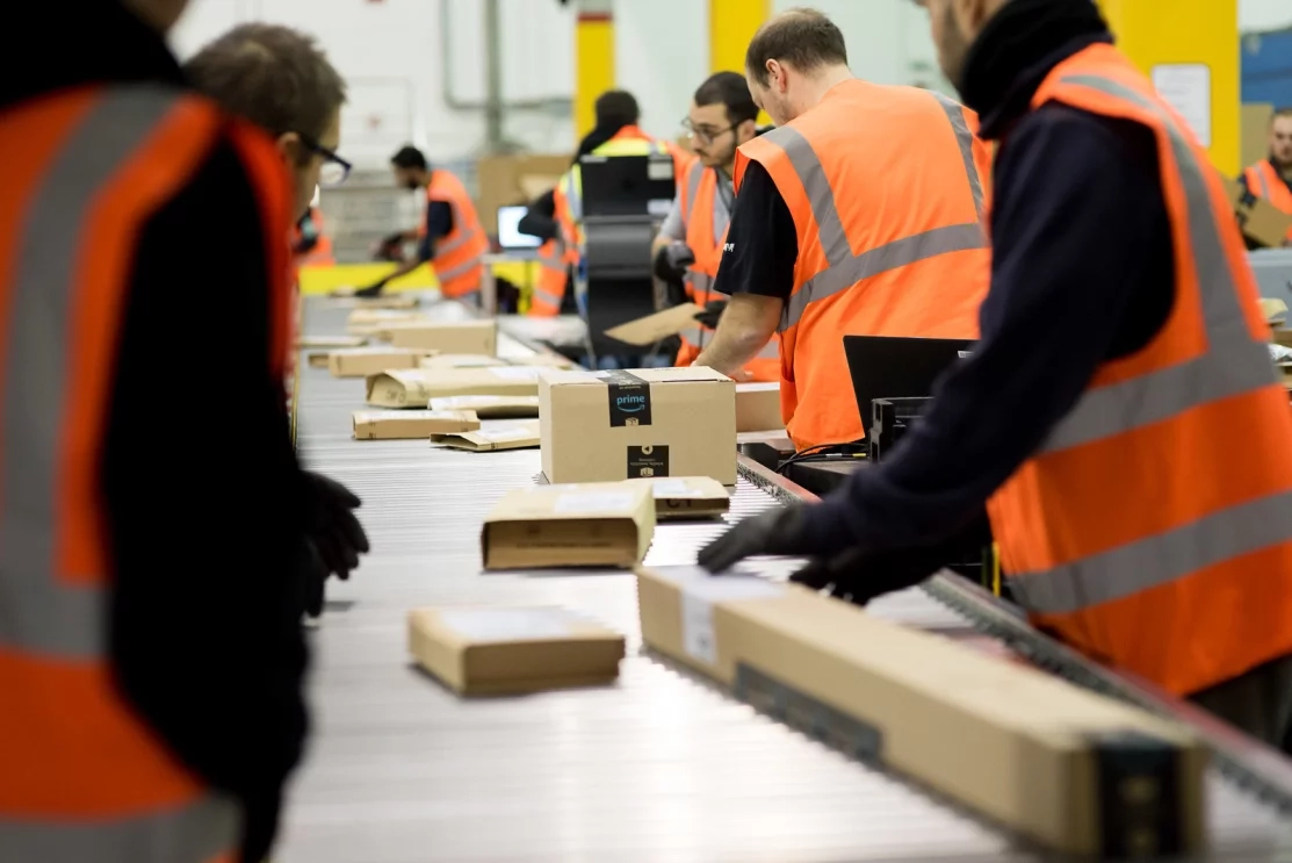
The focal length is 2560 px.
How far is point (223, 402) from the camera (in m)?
2.416
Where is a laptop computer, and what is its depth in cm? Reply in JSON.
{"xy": [896, 367], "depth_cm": 485.5}
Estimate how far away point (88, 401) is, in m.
2.385
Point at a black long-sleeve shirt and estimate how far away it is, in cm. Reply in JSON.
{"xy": [1033, 295], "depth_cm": 308.1}
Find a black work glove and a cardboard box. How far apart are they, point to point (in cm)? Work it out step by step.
Black work glove: at (758, 539), depth: about 336.9 cm
Cardboard box: at (512, 647), depth: about 332.7 cm
Gap across the image: about 35.1 cm
Depth gap = 336.9 - 332.7 = 4.2 cm
Total distance = sqrt(gap across the image^2 + depth gap^2) = sqrt(35.1^2 + 4.2^2) = 35.4 cm
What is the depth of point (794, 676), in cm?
312.1
